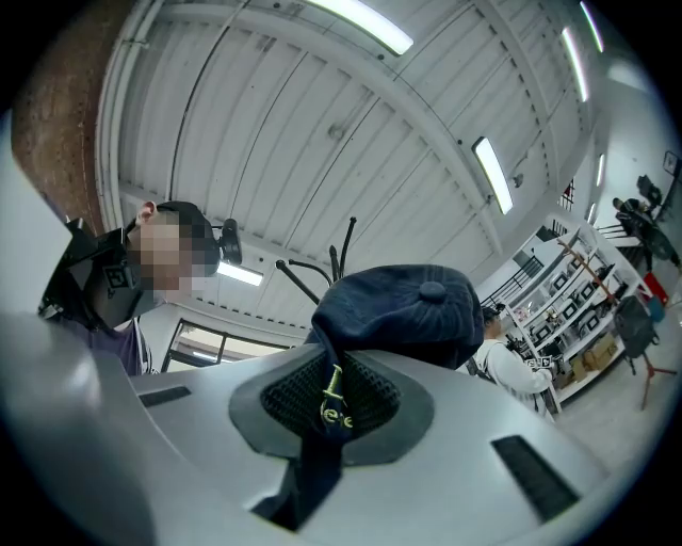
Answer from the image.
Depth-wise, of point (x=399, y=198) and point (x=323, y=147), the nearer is point (x=323, y=147).
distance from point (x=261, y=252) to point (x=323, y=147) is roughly 4.1 ft
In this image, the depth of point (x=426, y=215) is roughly 6.0 ft.
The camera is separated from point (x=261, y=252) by 5.7 ft.
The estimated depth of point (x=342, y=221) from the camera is 5.9 ft.
